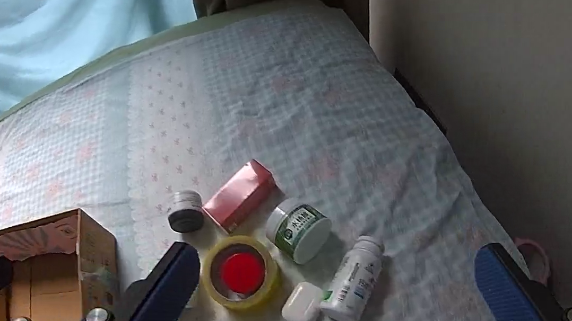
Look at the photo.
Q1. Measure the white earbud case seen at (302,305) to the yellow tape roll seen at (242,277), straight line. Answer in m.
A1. 0.080 metres

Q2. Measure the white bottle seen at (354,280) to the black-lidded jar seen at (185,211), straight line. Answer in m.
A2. 0.242 metres

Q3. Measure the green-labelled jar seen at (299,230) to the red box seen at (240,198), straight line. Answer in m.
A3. 0.107 metres

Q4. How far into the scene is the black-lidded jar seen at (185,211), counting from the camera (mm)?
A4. 407 millimetres

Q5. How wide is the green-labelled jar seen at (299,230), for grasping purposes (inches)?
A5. 3.1 inches

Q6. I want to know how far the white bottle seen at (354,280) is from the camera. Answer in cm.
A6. 35.2 centimetres

